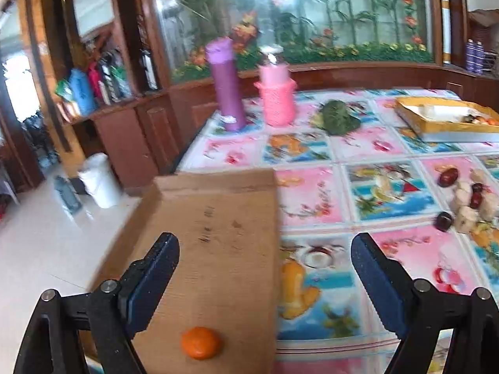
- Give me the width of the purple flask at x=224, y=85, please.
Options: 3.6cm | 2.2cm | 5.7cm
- 5.7cm
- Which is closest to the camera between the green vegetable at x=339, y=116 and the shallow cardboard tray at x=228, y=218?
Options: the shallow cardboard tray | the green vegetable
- the shallow cardboard tray
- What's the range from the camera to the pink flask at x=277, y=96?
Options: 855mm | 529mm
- 529mm
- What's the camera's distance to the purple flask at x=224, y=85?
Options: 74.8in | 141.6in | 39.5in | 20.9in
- 20.9in
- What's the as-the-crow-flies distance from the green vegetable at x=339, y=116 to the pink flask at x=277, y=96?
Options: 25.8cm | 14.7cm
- 14.7cm
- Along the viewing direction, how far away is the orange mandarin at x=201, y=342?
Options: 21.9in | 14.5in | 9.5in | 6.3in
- 6.3in
